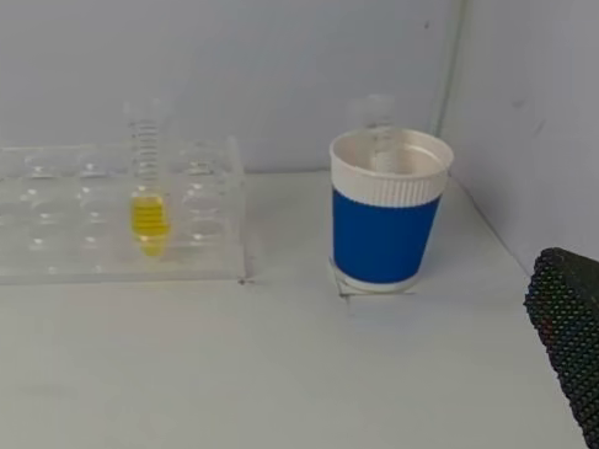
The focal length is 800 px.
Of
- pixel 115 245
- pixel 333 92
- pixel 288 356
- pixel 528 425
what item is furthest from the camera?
pixel 333 92

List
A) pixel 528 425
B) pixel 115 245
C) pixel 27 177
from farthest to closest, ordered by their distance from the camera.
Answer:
pixel 27 177 > pixel 115 245 > pixel 528 425

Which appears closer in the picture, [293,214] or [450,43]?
[293,214]

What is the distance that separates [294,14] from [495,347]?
1.023 ft

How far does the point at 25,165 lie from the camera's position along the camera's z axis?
665 mm

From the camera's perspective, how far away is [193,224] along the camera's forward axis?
0.541 meters

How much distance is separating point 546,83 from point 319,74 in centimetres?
19.3

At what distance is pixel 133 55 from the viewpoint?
2.131ft

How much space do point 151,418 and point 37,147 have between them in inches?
13.30

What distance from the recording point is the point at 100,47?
641mm

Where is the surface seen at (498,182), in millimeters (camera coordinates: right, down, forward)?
(143, -29, 631)

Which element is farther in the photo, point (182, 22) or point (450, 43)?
point (450, 43)

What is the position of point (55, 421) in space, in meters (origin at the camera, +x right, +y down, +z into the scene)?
(-0.132, 0.106, 0.413)

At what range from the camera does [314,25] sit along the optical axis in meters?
0.668

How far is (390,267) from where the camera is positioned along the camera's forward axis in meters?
0.539

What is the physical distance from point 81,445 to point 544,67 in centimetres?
38.3

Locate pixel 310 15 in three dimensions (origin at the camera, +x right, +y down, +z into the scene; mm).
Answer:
(5, -163, 664)

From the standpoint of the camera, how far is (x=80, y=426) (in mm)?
412

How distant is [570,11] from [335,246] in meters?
0.199

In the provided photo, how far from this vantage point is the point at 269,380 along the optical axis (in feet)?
1.510

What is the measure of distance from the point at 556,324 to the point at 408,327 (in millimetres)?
396

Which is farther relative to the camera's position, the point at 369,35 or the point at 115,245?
the point at 369,35

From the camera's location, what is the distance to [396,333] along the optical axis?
0.510 metres
